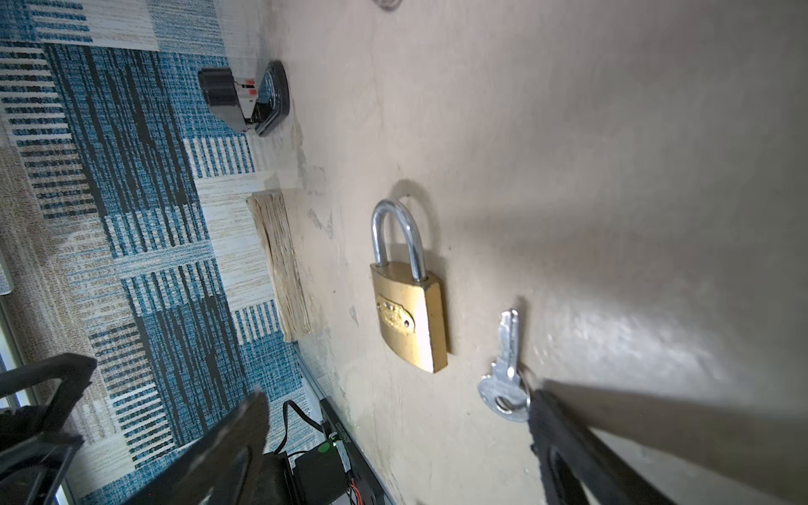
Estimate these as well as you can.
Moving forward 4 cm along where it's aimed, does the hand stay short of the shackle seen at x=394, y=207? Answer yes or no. yes
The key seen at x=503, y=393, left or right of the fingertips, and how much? 4.1 cm right
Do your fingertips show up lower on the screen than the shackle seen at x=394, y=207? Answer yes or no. yes
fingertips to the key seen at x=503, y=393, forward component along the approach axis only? 1.2 cm
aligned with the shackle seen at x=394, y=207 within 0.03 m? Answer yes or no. no
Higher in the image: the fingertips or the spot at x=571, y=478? the fingertips
